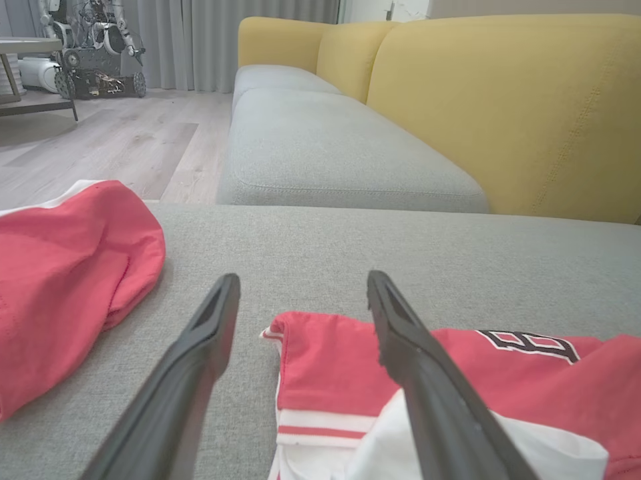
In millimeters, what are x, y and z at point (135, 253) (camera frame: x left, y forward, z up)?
(156, 267, -11)

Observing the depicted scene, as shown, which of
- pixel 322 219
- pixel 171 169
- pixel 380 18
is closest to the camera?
pixel 322 219

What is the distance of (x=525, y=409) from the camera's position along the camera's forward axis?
0.18 m

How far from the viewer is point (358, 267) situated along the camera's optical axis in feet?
1.05

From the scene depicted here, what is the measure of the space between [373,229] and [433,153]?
0.54 m

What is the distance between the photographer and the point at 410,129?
1.15 metres

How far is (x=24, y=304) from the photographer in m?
0.17

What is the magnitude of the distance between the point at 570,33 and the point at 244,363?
0.81 m

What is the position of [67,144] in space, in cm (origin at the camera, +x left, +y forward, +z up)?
(131.5, 161.6, 50.3)

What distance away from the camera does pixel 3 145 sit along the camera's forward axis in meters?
1.50

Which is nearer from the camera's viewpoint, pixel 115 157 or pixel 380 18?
pixel 115 157

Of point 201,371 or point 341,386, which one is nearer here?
point 201,371

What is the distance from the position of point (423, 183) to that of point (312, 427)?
0.59 meters

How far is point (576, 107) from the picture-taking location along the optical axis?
59.4cm

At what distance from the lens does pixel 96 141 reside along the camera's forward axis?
1.69 metres

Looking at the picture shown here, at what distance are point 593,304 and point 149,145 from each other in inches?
75.68

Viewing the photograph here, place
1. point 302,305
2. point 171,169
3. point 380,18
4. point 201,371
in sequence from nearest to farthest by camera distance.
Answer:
1. point 201,371
2. point 302,305
3. point 171,169
4. point 380,18

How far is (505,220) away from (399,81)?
0.95 m

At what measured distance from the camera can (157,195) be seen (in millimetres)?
1238

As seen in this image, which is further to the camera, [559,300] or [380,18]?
[380,18]

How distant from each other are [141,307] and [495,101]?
83.6 cm

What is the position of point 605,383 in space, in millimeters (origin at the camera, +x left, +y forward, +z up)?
(-171, 194, -86)

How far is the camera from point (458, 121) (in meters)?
0.89
